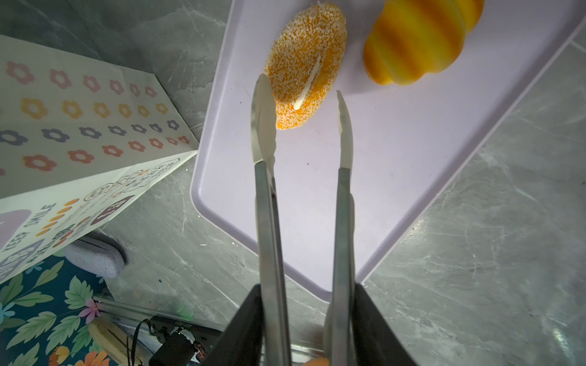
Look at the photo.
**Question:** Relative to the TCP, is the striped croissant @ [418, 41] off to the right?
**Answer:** yes

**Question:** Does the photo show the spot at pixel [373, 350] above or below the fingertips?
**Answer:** below

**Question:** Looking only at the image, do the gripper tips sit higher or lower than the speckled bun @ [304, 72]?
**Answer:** lower

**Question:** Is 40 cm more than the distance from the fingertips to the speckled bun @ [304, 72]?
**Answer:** yes

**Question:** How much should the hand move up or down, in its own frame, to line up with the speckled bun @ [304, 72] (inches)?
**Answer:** up by 3.3

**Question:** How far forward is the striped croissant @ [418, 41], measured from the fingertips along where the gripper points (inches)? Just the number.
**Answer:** 4.3

